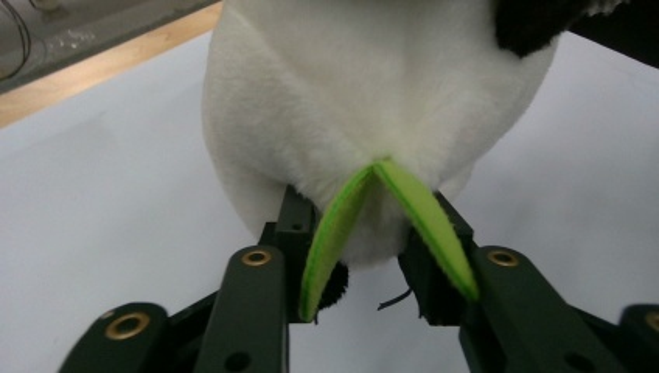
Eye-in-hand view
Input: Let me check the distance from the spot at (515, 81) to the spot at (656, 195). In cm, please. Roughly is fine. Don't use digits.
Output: Thirty centimetres
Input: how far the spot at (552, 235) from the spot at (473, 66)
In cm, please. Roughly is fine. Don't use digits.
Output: Twenty-one centimetres
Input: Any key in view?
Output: No
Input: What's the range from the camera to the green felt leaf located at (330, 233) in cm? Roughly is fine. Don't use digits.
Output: Eight centimetres
